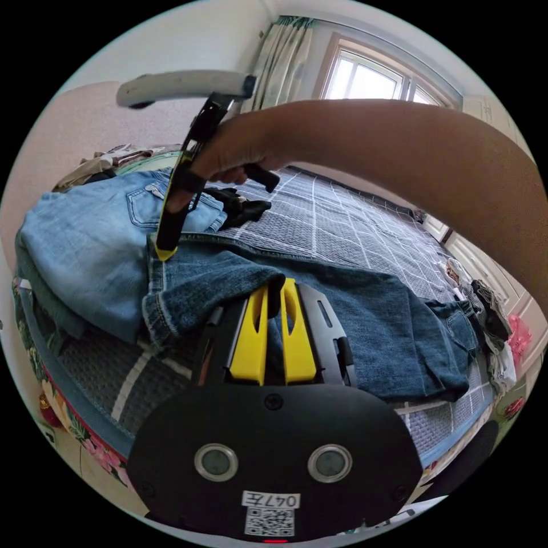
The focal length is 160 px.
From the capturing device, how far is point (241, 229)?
0.398m

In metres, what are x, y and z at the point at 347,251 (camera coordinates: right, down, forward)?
(0.216, -0.081, 0.460)

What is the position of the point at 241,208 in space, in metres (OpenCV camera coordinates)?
(-0.103, -0.197, 0.426)

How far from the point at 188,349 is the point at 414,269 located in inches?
32.68

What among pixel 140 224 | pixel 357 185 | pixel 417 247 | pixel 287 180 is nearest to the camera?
pixel 140 224

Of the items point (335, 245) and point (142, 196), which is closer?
point (142, 196)

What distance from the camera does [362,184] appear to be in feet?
5.117

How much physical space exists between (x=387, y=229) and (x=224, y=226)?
1.019 metres

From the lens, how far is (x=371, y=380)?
18.0cm

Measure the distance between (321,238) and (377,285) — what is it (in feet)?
0.744

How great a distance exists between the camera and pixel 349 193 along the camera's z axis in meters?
1.396

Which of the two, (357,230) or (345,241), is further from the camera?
(357,230)

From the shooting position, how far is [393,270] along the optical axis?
47.0 cm

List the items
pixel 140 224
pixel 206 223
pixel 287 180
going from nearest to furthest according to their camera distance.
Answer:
pixel 140 224 → pixel 206 223 → pixel 287 180

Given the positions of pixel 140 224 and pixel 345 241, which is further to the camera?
pixel 345 241

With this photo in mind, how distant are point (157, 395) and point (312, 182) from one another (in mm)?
1606

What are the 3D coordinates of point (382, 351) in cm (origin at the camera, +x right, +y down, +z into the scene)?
(17.9, 12.5, 22.2)

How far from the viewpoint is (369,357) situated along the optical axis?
0.683 feet

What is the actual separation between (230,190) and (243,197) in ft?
0.270

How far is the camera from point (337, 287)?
301 millimetres

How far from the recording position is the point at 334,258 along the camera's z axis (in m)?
0.404

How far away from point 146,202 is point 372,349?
51.2 cm

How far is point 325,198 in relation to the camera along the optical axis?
3.042ft
